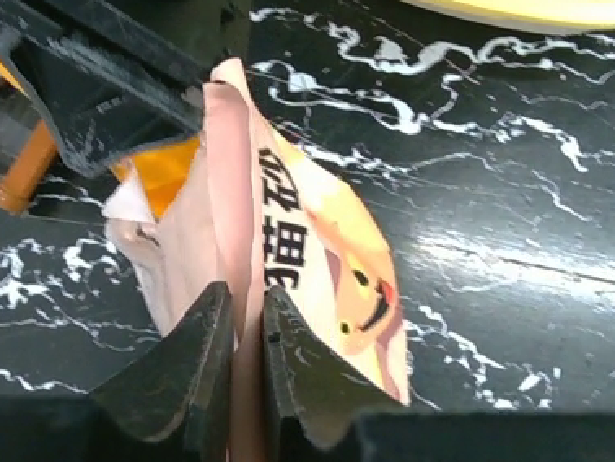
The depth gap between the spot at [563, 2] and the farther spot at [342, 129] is 9.4 cm.
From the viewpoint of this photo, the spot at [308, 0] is 43.7 cm away.
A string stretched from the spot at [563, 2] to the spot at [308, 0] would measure 17.4 cm.
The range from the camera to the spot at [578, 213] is 39.9 cm.
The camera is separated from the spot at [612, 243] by 39.5 cm.
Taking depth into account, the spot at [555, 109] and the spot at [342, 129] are 13.3 cm apart.
